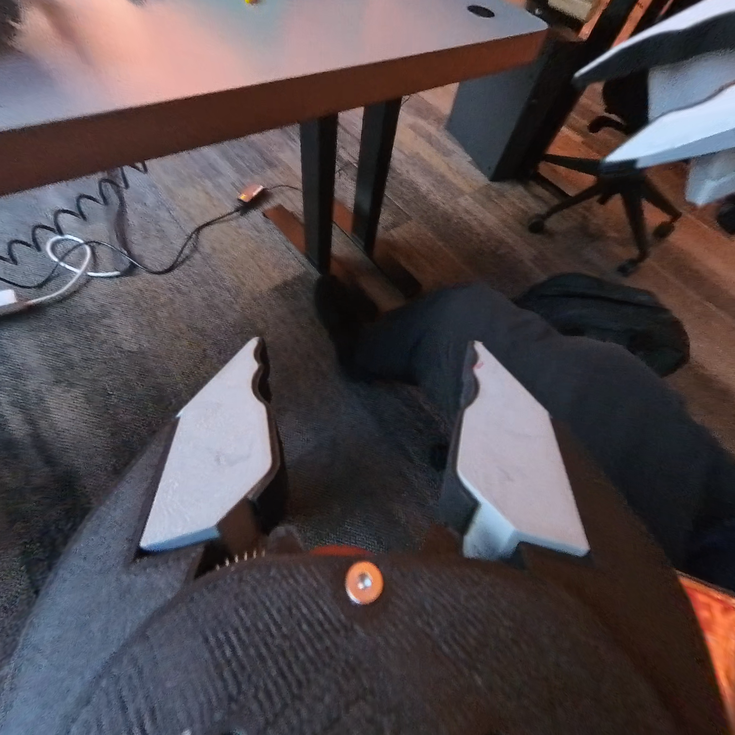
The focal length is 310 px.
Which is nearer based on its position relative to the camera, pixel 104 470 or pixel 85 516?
pixel 85 516

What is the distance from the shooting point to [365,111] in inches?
29.94

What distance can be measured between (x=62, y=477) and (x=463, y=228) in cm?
144.0

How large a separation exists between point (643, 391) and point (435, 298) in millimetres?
249

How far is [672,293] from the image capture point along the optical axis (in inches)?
48.51

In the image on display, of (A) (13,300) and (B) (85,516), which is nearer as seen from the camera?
(B) (85,516)

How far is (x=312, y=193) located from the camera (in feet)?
2.639

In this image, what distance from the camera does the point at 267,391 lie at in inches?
4.20

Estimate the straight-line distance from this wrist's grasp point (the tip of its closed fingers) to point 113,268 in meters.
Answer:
1.126

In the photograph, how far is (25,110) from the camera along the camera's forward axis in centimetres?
18.0

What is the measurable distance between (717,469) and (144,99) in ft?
1.673

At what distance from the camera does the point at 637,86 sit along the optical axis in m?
1.094

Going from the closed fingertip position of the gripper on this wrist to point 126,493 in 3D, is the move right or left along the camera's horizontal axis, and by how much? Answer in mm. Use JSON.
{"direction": "left", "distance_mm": 52}

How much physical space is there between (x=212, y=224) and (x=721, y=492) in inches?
51.13

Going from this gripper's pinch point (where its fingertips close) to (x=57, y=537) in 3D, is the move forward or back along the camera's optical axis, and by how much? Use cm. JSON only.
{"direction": "forward", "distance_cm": 47.7}

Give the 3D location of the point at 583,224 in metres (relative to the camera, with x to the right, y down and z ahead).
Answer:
(0.951, -0.628, 1.358)

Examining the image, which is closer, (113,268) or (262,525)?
(262,525)

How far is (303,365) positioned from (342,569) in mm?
847

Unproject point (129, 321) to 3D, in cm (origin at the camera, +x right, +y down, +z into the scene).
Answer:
(-66.3, -12.8, 86.1)

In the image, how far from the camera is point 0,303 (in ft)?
2.584

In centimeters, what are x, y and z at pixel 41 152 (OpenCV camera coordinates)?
(-19.5, -12.9, 18.4)

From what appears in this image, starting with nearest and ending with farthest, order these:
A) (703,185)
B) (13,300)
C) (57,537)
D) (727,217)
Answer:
(703,185)
(727,217)
(57,537)
(13,300)

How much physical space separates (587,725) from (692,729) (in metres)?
0.016

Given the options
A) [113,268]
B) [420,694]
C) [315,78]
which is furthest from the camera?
[113,268]

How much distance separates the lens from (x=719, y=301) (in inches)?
49.15

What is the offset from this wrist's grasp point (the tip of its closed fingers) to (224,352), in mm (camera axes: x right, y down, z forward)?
(-400, -27, 709)

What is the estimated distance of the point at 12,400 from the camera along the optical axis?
731 mm
